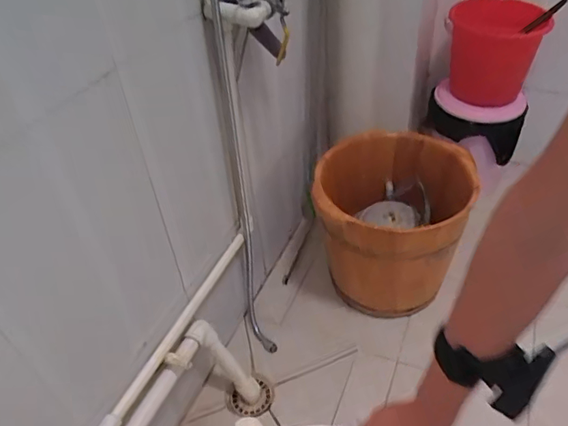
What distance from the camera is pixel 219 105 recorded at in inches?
37.98

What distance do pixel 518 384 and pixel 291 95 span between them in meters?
1.19

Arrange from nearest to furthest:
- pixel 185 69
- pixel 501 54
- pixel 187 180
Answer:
pixel 185 69
pixel 187 180
pixel 501 54

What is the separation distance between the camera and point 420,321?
1.17 m

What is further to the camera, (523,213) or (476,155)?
(476,155)

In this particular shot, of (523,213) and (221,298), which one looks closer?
(523,213)

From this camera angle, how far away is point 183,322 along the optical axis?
93.8cm

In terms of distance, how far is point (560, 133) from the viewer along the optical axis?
319 millimetres

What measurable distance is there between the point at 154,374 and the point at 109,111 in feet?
1.46

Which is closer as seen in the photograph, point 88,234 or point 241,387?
point 88,234

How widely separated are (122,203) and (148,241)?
9.3cm

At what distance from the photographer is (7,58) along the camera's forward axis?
24.25 inches

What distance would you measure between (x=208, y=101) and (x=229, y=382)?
23.15 inches

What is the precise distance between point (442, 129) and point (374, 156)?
28.6 cm

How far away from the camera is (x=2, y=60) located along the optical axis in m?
0.62

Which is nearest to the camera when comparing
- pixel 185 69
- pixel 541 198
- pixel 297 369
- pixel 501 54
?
pixel 541 198

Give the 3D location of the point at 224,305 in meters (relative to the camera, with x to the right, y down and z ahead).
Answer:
(-0.134, 0.213, 1.153)

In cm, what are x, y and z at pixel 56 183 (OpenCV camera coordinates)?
(-34.3, -4.4, 79.7)

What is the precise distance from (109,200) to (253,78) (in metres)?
0.57

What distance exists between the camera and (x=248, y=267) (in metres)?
1.16

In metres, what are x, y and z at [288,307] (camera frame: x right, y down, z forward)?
(0.013, 0.231, 1.209)

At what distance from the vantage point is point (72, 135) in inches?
29.31

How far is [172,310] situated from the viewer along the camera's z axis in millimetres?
941
